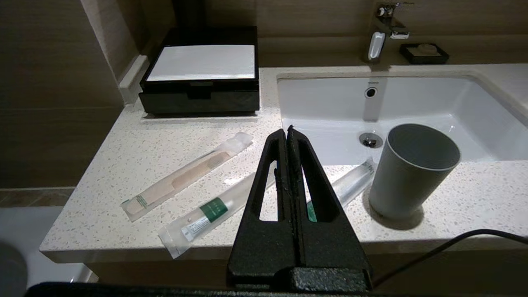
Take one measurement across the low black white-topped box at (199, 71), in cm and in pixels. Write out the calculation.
Physical span ≈ 20.9 cm
Opposite edges: (145, 73), (257, 70)
Span in the image = √((257 − 145)² + (73 − 70)²) = 112 px
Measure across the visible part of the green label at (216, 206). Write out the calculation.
Physical span ≈ 2.7 cm
Opposite edges: (205, 215), (223, 202)
Span in the image = √((223 − 205)² + (215 − 202)²) = 22 px
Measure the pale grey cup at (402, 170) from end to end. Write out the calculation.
Physical span ≈ 12.2 cm
Opposite edges: (371, 206), (438, 131)
Span in the image = √((438 − 371)² + (206 − 131)²) = 101 px
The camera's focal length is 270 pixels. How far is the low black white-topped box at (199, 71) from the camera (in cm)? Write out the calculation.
Depth = focal length × physical span ÷ span in the image = 270 × 20.9 ÷ 112 = 50.4 cm
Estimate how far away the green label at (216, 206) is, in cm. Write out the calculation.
Depth = focal length × physical span ÷ span in the image = 270 × 2.7 ÷ 22 = 33.1 cm
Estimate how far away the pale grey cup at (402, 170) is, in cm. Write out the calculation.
Depth = focal length × physical span ÷ span in the image = 270 × 12.2 ÷ 101 = 32.6 cm
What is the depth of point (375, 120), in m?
0.721
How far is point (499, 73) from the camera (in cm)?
63.6
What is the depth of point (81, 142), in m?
0.622
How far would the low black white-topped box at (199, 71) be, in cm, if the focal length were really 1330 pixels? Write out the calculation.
Depth = focal length × physical span ÷ span in the image = 1330 × 20.9 ÷ 112 = 248.2 cm
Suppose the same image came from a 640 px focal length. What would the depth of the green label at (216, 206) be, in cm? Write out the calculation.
Depth = focal length × physical span ÷ span in the image = 640 × 2.7 ÷ 22 = 78.5 cm
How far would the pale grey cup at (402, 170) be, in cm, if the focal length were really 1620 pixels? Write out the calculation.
Depth = focal length × physical span ÷ span in the image = 1620 × 12.2 ÷ 101 = 195.7 cm
